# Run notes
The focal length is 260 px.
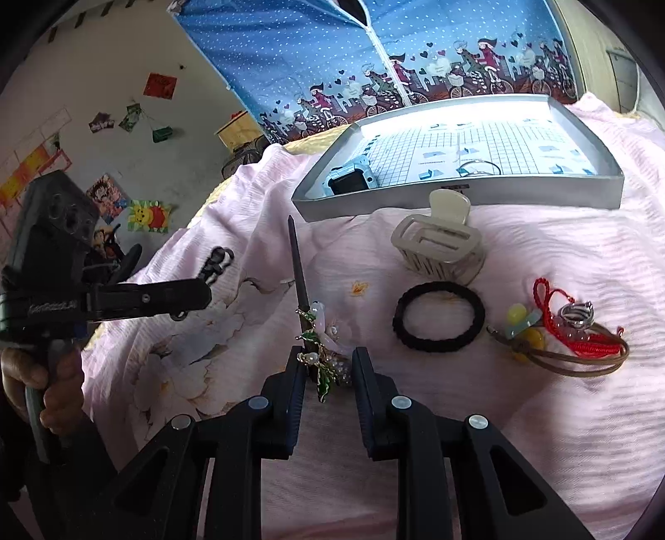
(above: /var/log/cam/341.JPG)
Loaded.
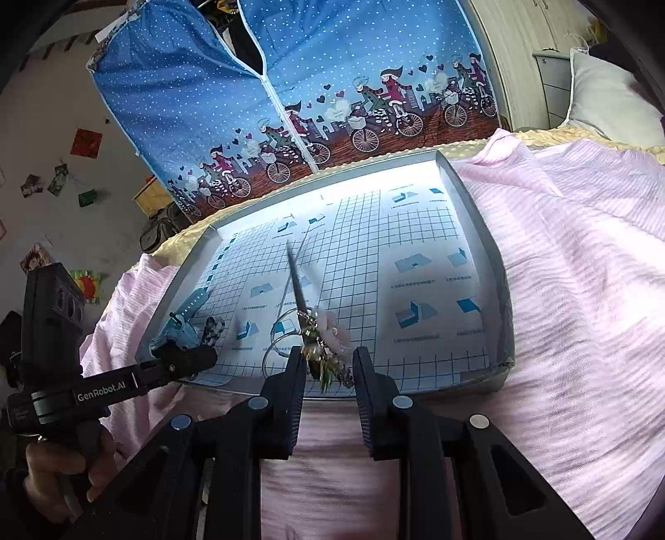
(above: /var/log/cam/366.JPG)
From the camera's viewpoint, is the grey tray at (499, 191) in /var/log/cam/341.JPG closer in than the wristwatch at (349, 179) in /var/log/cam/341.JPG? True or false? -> True
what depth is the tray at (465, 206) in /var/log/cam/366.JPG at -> I'd say 18.0 cm.
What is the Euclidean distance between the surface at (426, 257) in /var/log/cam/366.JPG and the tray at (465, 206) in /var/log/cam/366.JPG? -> That's roughly 5.4 cm.
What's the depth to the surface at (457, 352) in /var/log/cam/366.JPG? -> About 13.1 cm from the camera.
